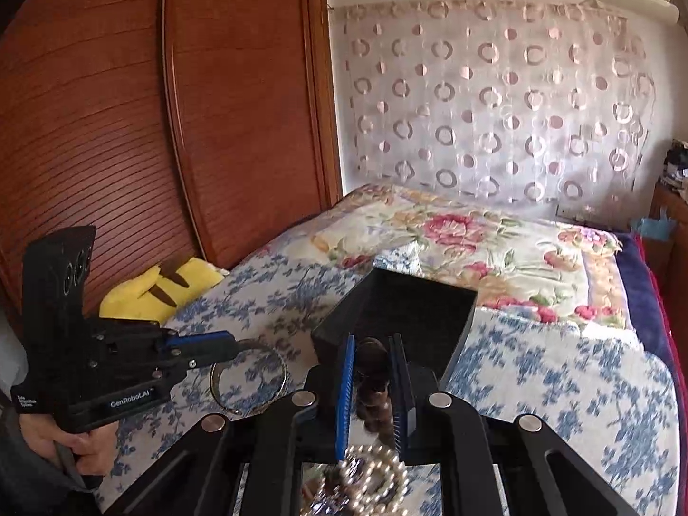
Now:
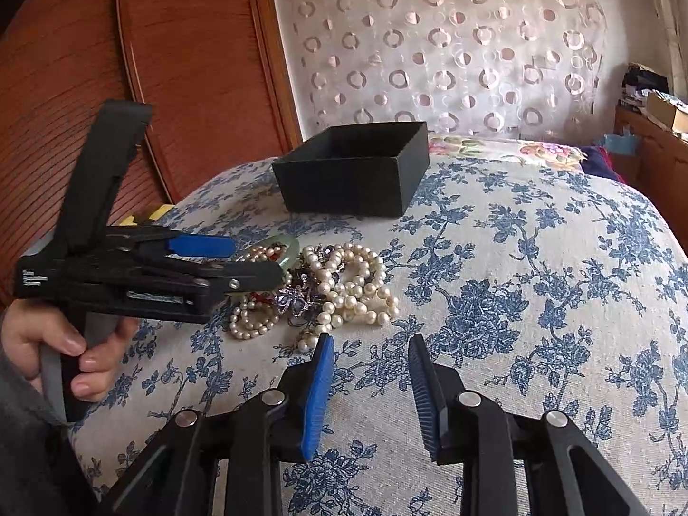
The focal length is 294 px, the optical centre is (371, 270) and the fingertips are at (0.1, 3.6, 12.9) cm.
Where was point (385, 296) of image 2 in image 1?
out of view
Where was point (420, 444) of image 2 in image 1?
out of view
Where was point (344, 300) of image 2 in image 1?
out of view
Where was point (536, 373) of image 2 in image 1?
out of view
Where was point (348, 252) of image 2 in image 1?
[376, 461]
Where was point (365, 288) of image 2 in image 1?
[388, 506]
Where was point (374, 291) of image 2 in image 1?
[394, 511]
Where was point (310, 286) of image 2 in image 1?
[340, 496]
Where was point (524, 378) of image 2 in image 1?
out of view
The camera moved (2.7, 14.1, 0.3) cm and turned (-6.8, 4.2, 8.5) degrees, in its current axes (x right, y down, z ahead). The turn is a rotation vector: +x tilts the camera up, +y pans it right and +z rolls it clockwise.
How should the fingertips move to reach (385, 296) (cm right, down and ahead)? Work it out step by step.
Same point in image 1: out of view, so can't triangulate
Depth ≈ 17.8 cm
Right of the camera = (x - centre x) * depth / focal length = (385 - 371) * 17.8 / 294 = 0.8 cm
Down from the camera = (y - centre y) * depth / focal length = (296 - 270) * 17.8 / 294 = 1.6 cm
From the fingertips = (right, down, depth) - fingertips = (0.8, 1.6, 17.8) - (0.1, 3.6, 12.9) = (0.7, -2.0, 4.9) cm
Between the fingers? no
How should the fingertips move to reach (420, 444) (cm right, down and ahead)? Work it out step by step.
Same point in image 1: out of view, so can't triangulate
Depth ≈ 11.4 cm
Right of the camera ≈ 2.2 cm
Down from the camera ≈ 7.8 cm
From the fingertips = (right, down, depth) - fingertips = (2.2, 7.8, 11.4) - (0.1, 3.6, 12.9) = (2.1, 4.2, -1.5) cm
Between the fingers? no
